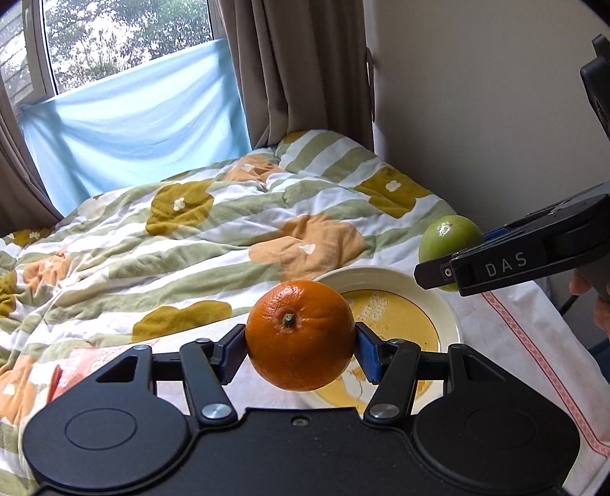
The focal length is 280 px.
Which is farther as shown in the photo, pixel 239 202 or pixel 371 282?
pixel 239 202

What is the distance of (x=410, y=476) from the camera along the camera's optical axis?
0.041 m

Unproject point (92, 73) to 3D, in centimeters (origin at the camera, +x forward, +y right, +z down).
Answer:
(104.5, -124.4, -114.4)

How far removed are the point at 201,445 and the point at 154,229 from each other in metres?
0.913

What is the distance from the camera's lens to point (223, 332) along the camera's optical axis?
1.152 ft

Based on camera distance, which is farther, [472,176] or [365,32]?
[365,32]

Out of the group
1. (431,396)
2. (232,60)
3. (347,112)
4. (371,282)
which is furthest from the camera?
(347,112)

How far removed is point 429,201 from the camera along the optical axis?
741 millimetres

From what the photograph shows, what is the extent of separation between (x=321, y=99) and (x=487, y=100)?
0.716 metres

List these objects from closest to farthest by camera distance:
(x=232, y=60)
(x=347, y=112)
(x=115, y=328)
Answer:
(x=115, y=328)
(x=232, y=60)
(x=347, y=112)

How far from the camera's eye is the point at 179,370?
0.096 metres

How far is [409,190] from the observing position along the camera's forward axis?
80.9 cm

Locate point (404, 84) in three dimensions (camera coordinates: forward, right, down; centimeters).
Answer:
(95.6, 43.3, -75.7)

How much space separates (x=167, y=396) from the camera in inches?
10.95

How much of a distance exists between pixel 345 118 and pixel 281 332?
54.62 inches

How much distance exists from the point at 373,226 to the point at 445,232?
57.6 centimetres

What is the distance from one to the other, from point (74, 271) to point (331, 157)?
1008 millimetres

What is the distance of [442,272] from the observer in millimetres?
150

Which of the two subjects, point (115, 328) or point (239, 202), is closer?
point (115, 328)

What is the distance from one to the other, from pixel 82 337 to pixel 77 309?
107 millimetres

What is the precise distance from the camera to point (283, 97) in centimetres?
101.6

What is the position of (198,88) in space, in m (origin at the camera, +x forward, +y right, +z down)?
(1.118, -0.498, -0.856)

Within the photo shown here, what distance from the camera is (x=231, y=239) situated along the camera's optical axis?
2.515ft
